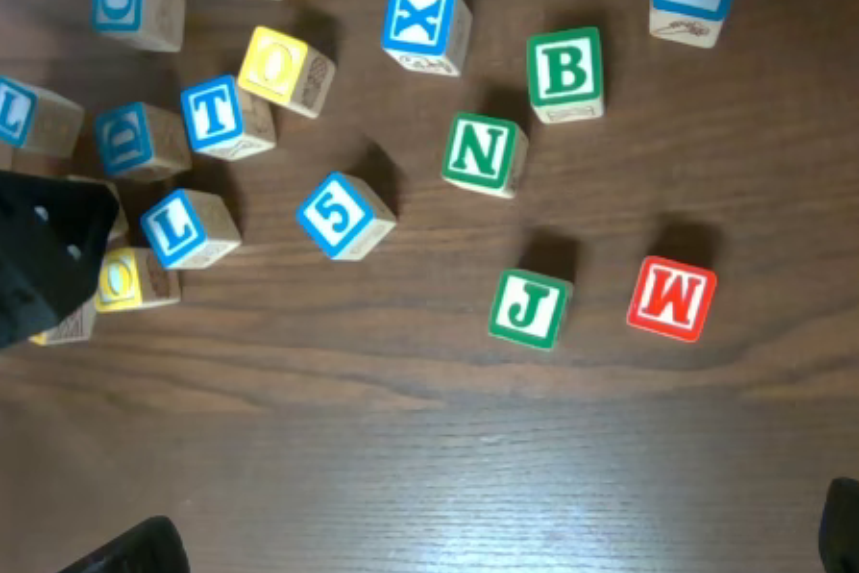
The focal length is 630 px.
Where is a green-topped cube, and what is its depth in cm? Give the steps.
Location: (485, 149)
Edges: (476, 191), (494, 120)
Apparent span = sqrt((494 - 476)^2 + (191 - 120)^2) = 73 px
True span ≈ 3.1 cm
Distance = focal length * true span / apparent span = 630 * 3.1 / 73 = 26.8 cm
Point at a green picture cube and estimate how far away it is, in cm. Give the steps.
Location: (562, 52)
Edges: (528, 77), (601, 73)
Apparent span = sqrt((601 - 528)^2 + (77 - 73)^2) = 73 px
True span ≈ 3.0 cm
Distance = focal length * true span / apparent span = 630 * 3.0 / 73 = 25.9 cm
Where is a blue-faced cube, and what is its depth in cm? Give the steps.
Location: (425, 33)
Edges: (384, 20), (470, 35)
Apparent span = sqrt((470 - 384)^2 + (35 - 20)^2) = 87 px
True span ≈ 3.9 cm
Distance = focal length * true span / apparent span = 630 * 3.9 / 87 = 28.2 cm
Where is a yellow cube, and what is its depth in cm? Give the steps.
Location: (285, 72)
Edges: (247, 56), (329, 88)
Apparent span = sqrt((329 - 247)^2 + (88 - 56)^2) = 88 px
True span ≈ 4.0 cm
Distance = focal length * true span / apparent span = 630 * 4.0 / 88 = 28.6 cm
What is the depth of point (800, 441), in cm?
27.8
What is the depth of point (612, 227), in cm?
29.0
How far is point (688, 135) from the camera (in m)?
0.279
